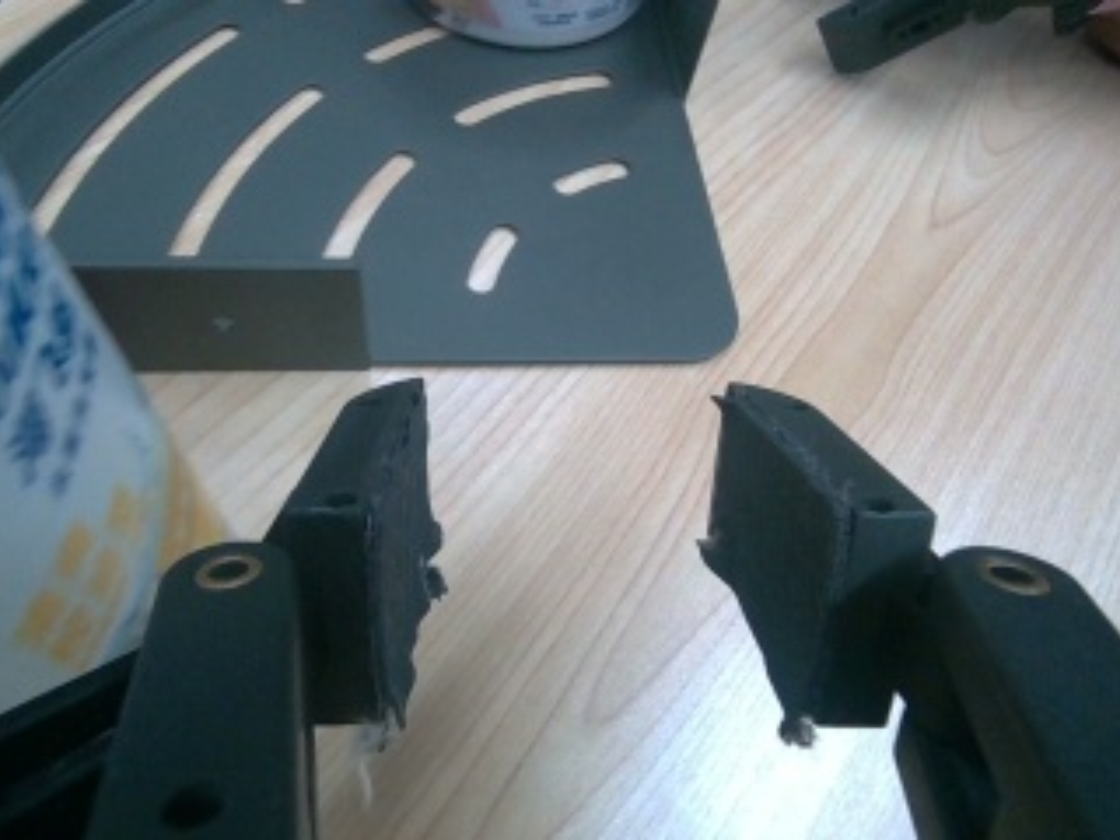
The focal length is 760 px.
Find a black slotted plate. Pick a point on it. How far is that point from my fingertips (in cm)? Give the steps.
Where the fingertips would meet: pixel (568, 471), depth ≈ 11.4 cm
Black slotted plate: pixel (610, 292), depth ≈ 21.0 cm
Ahead = object depth - fingertip depth = 21.0 - 11.4 = 9.6 cm
Right of the fingertips ≈ 2.0 cm
Down from the fingertips ≈ -4.3 cm
Total distance = √(ahead² + right² + down²) = √(9.6² + 2.0² + (-4.3)²) = 10.7 cm
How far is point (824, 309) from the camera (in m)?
0.22
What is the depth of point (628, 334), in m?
0.20
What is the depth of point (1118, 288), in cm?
23.0
